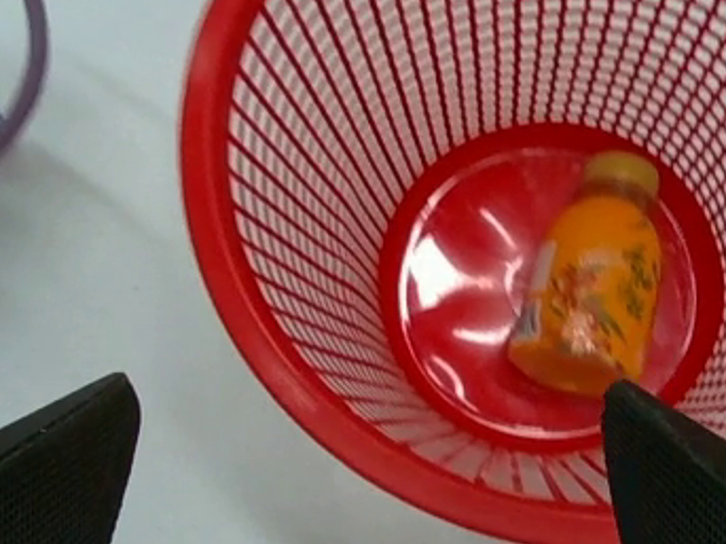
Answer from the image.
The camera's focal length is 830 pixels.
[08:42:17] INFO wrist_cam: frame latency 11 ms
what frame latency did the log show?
the log shows a frame latency of 11 ms.
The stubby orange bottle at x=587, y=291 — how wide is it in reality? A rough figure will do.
57 mm
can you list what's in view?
there's a red mesh basket with an orange bottle inside, part of a purple curved object at the upper left, and two dark gripper fingers at the bottom.
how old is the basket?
i can't tell its age from a photo.
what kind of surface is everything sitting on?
it's a plain, pale white or light grey surface.
